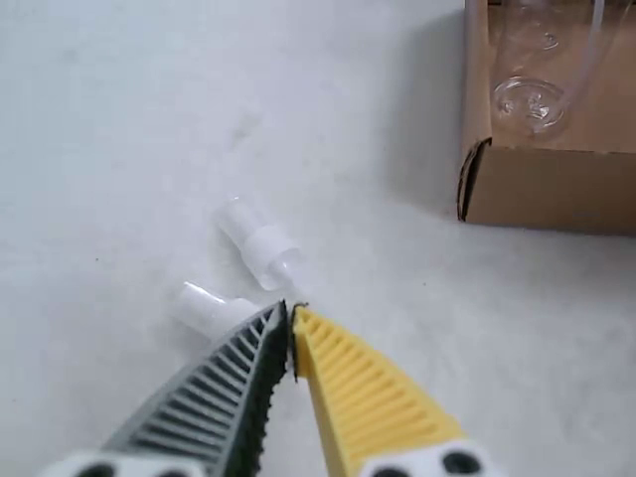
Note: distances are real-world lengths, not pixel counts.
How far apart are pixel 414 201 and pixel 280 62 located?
129 mm

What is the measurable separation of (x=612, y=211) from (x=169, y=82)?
0.246 meters

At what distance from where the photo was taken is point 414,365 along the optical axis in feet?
0.559

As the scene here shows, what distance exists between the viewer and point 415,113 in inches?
9.25

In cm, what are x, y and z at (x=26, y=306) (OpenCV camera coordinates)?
(-13.6, 3.2, 20.9)

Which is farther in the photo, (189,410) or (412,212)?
(412,212)

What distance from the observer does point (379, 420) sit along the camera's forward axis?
88 mm

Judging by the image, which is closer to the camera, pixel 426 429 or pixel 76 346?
pixel 426 429

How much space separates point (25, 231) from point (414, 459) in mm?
234

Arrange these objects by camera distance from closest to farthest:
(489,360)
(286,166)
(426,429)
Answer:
(426,429), (489,360), (286,166)

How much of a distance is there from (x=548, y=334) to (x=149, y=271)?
0.171 m

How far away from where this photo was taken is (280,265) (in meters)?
0.193

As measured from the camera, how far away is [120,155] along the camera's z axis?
9.91 inches

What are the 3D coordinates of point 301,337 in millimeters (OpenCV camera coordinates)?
(-5, 27, 121)

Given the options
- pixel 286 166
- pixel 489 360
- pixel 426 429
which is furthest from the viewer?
pixel 286 166

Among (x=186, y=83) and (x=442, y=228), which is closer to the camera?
(x=442, y=228)

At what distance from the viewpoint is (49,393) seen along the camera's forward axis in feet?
0.608

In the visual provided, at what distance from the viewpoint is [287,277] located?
0.638ft

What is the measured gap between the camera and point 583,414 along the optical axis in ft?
0.503

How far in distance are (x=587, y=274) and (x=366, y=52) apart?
17.1 centimetres

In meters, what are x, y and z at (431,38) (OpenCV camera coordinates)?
(0.065, -0.117, 0.263)

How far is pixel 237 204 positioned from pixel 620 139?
18.2cm

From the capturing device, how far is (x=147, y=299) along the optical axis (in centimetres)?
20.2
